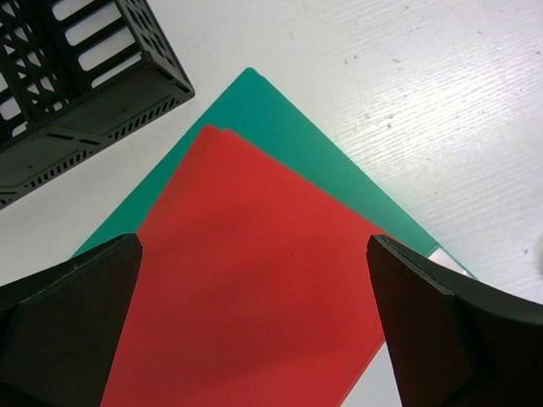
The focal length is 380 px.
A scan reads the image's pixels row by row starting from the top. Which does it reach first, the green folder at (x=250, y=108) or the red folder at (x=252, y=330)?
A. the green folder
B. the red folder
A
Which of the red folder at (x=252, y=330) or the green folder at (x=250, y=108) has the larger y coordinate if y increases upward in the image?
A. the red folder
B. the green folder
B
